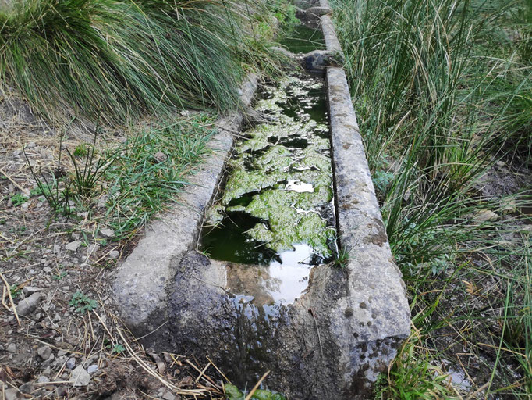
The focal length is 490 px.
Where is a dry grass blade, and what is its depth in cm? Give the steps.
Location: (154, 373)
Edges: (115, 320), (203, 395)
Size in pixels = sqrt((203 - 115)^2 + (395 - 320)^2) = 116 px
Actual size: about 32.1 cm
Distance from the camera = focal length * actual size / size in pixels = 490 * 32.1 / 116 = 135.6 cm
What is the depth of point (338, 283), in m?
1.436
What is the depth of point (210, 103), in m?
2.336
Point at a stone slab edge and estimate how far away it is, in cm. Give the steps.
Location: (173, 233)
Edges: (126, 323), (257, 76)
Size in pixels = sqrt((257 - 126)^2 + (323 - 76)^2) = 280 px
Actual size: about 85.9 cm
Distance from the camera = focal length * actual size / size in pixels = 490 * 85.9 / 280 = 150.3 cm
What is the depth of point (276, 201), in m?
1.876
